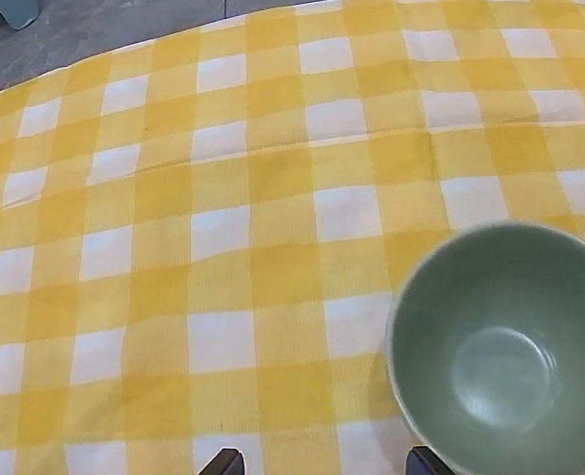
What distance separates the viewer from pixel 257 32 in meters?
0.34

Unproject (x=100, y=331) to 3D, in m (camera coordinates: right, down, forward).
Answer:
(-0.097, 0.044, 0.263)

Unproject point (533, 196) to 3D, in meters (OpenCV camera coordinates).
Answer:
(0.121, -0.024, 0.261)

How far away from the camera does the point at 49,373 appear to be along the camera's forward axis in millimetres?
257

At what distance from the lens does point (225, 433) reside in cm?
23.0

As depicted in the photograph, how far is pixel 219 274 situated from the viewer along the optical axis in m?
0.27

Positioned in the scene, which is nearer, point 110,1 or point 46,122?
point 46,122

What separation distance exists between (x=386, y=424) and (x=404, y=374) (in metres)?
0.05

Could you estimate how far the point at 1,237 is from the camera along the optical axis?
303mm

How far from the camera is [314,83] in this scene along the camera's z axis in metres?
0.32

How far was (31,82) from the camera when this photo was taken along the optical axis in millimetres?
367

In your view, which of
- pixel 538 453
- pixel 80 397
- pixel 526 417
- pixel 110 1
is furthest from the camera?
pixel 110 1

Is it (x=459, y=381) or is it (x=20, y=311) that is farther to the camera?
(x=20, y=311)

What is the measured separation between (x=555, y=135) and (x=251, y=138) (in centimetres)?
16.7

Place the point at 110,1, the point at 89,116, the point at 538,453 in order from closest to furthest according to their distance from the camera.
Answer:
1. the point at 538,453
2. the point at 89,116
3. the point at 110,1

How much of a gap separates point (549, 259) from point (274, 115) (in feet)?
0.56

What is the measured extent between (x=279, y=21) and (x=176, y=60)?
0.07m

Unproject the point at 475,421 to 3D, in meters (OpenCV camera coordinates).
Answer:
(0.074, 0.073, 0.205)

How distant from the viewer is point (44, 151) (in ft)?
1.07

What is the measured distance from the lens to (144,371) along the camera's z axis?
0.819ft

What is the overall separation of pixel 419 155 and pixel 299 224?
73mm

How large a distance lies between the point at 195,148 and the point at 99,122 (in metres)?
0.07

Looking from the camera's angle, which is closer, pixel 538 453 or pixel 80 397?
pixel 538 453
